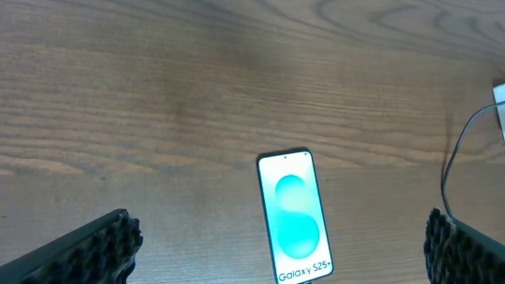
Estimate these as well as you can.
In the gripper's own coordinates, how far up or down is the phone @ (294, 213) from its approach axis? 7.6 in down
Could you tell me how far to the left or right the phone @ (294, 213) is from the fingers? 0.5 in to the right
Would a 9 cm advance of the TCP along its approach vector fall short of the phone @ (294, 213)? Yes
